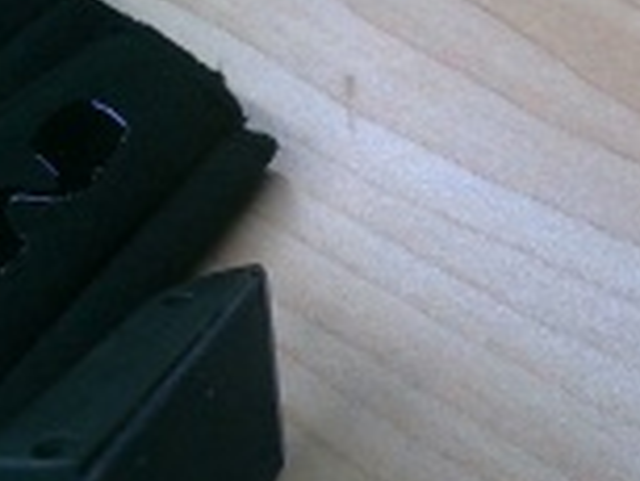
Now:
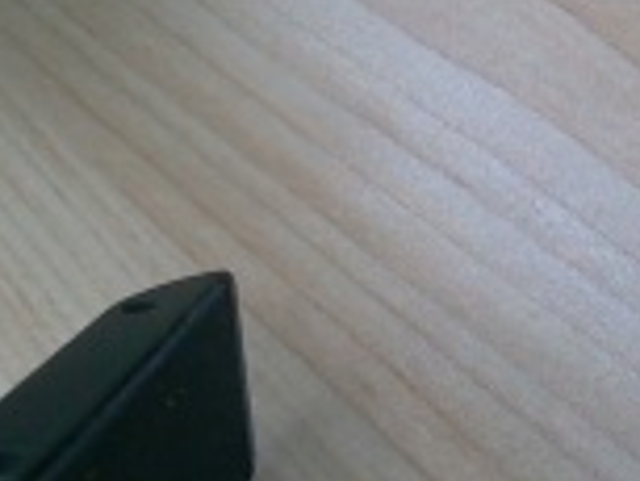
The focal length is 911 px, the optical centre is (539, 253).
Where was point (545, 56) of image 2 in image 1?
out of view
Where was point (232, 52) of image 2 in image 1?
out of view
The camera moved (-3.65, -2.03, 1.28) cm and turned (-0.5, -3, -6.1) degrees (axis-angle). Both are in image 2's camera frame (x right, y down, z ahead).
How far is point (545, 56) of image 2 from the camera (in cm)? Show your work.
Match in image 1: out of view, so can't triangulate
Depth: about 12.9 cm
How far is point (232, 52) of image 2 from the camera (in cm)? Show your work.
Match in image 1: out of view, so can't triangulate
Depth: about 12.9 cm
